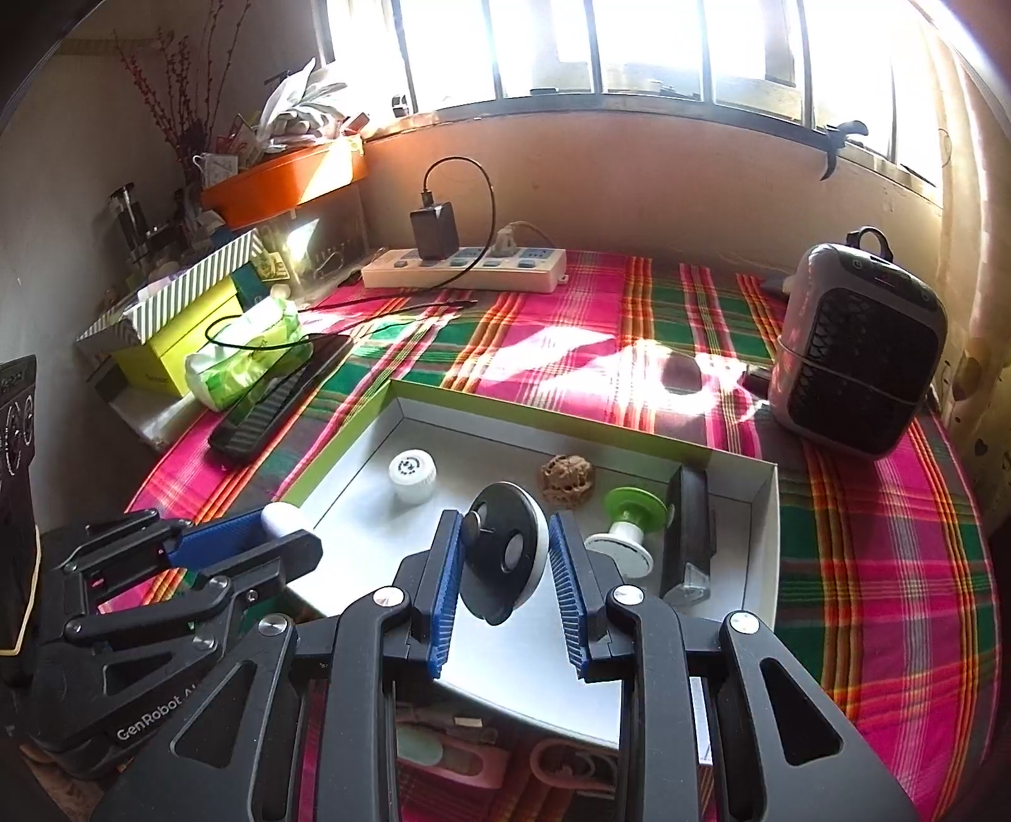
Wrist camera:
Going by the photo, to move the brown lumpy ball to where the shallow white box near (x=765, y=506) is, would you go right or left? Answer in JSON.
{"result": "right"}

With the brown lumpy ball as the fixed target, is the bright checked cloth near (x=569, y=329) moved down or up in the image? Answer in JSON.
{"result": "down"}

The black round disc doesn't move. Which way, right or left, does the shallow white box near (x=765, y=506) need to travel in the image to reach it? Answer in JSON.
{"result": "left"}

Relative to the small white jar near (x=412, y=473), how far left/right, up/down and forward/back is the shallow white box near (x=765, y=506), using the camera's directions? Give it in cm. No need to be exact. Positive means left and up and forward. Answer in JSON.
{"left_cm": -18, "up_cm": -1, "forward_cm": -5}

